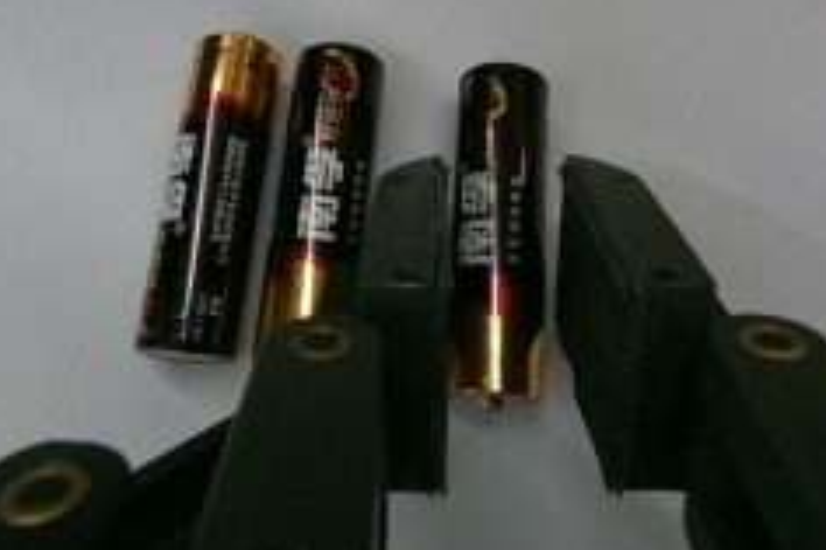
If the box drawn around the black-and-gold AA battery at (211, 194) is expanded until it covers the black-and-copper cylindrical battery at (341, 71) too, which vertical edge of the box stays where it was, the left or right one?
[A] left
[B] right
A

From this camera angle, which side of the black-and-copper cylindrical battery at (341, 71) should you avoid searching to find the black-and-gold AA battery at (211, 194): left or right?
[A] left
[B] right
B

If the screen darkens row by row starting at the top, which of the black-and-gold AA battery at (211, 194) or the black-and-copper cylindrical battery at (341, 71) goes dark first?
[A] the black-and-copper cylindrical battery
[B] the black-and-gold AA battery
A

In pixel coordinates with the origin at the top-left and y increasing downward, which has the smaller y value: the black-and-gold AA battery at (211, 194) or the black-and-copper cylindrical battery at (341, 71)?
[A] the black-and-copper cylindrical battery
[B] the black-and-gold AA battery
A

